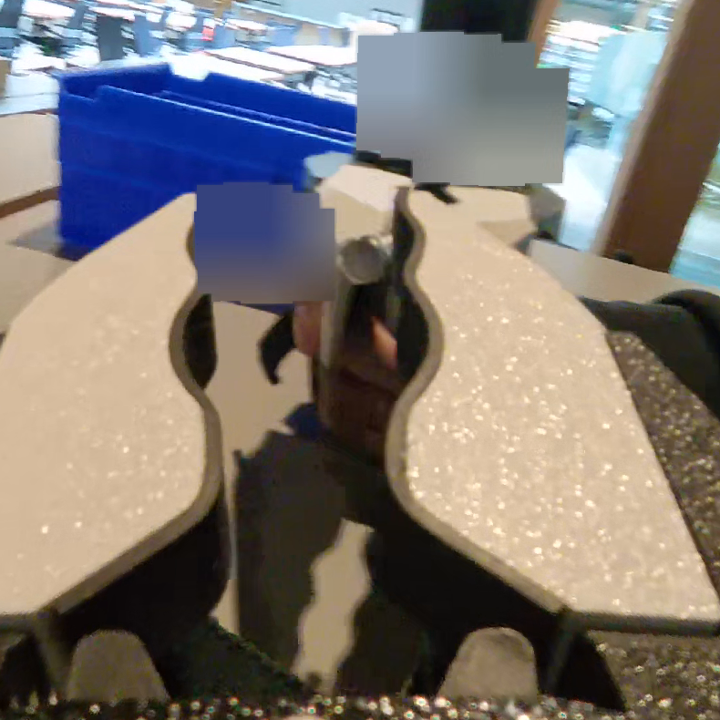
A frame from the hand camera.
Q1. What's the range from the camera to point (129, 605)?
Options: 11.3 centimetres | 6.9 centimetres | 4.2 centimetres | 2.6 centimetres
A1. 6.9 centimetres

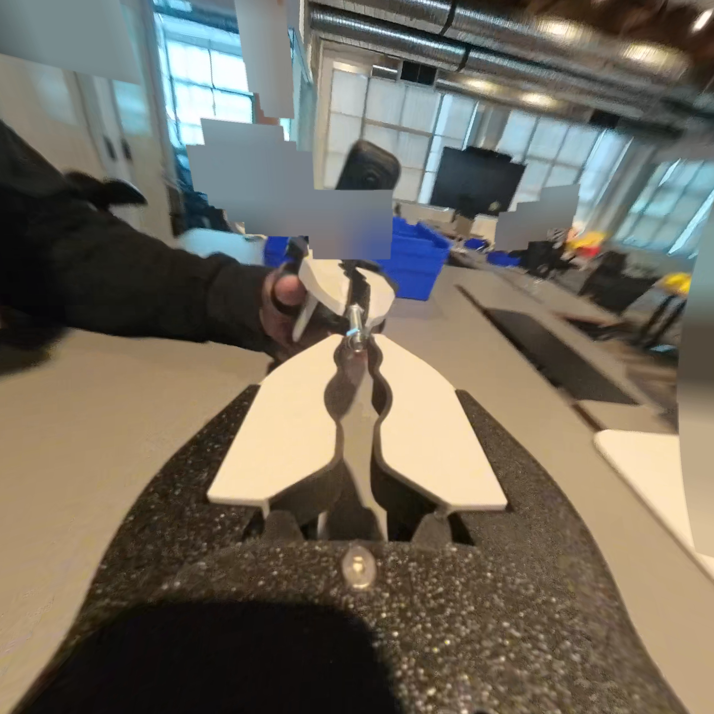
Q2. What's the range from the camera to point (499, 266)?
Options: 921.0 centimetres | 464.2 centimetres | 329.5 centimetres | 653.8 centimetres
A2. 329.5 centimetres

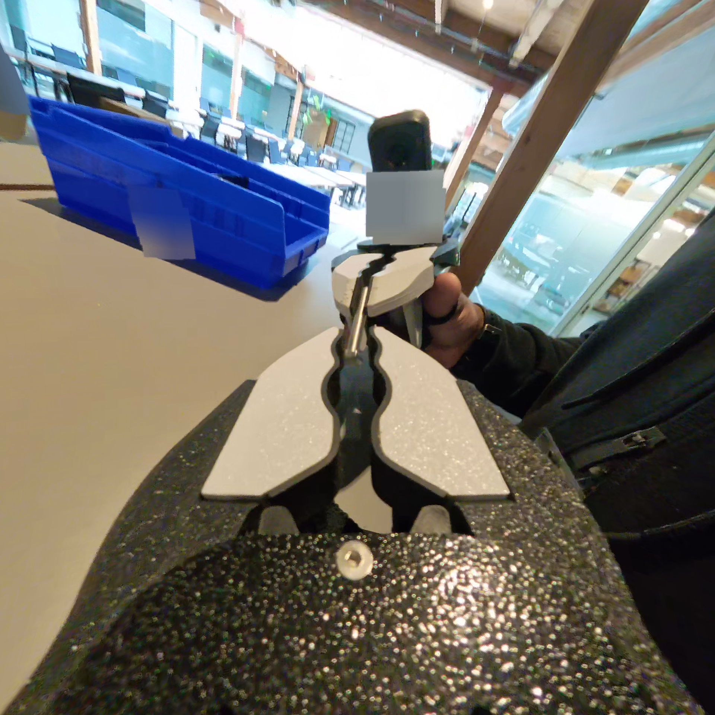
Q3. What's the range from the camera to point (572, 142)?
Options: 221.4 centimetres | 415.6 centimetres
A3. 415.6 centimetres

